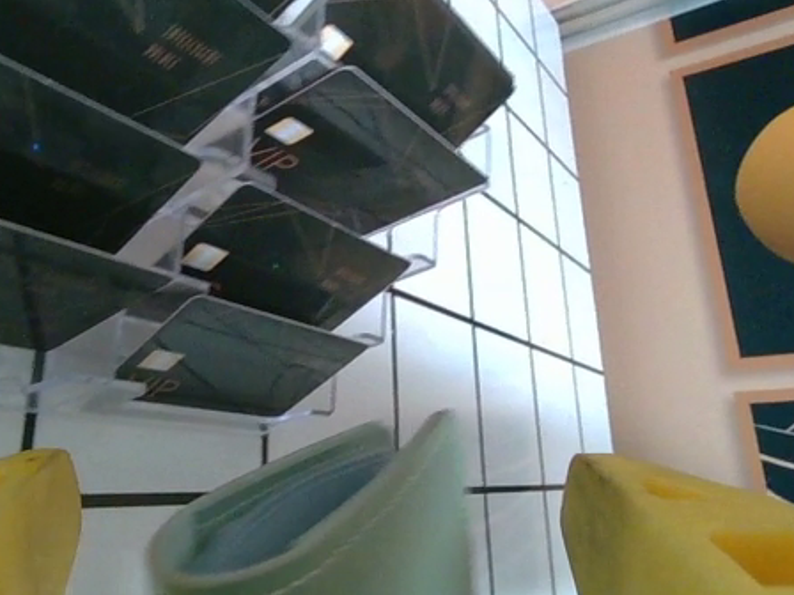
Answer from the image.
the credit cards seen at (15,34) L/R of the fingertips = left
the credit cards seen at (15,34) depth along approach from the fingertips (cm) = 7.0
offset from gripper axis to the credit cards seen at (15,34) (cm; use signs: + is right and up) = -5.9, 4.6
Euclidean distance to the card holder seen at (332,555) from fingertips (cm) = 1.3
